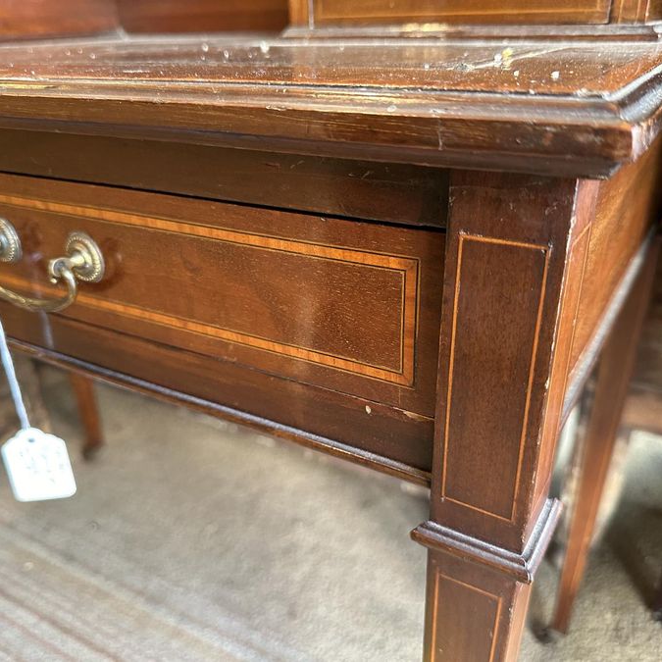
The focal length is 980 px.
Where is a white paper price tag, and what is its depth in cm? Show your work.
Pixel: (38, 466)
Edge pixels: (14, 436), (64, 497)
Apparent span = √((64 − 14)² + (497 − 436)²) = 79 px
True span ≈ 4.9 cm
Depth = focal length × true span ÷ apparent span = 980 × 4.9 ÷ 79 = 60.8 cm
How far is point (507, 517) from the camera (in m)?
0.474
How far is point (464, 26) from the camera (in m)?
0.617
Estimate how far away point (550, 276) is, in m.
0.421
